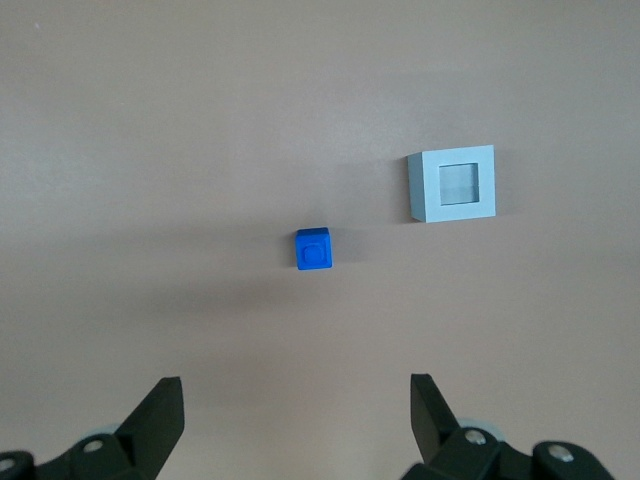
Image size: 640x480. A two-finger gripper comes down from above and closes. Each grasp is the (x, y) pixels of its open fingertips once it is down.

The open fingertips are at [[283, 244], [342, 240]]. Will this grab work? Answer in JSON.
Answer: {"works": true}

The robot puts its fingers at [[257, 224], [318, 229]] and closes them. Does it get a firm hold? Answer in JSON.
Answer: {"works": false, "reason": "finger_hits_object"}

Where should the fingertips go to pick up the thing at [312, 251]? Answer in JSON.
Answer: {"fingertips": [[289, 250], [338, 247]]}

